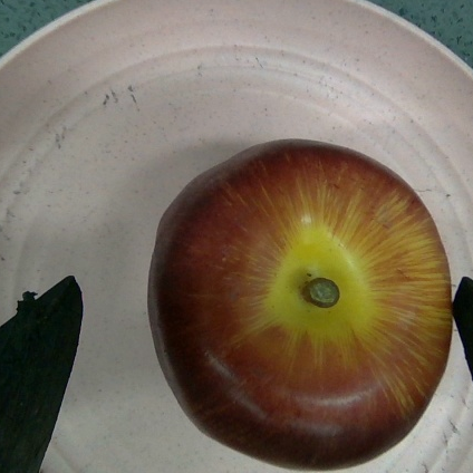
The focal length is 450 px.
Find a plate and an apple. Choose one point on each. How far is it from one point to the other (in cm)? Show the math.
Plate: pixel (47, 177), depth ≈ 15.9 cm
Apple: pixel (300, 305), depth ≈ 9.3 cm
Offset in the image plane ≈ 8.5 cm
Depth offset = 15.9 − 9.3 = 6.6 cm
Straight-line distance = √(offset in the image plane² + depth offset²) = √(8.5² + 6.6²) = 10.8 cm
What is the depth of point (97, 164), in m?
0.164
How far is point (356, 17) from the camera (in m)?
0.164
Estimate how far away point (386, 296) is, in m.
0.094
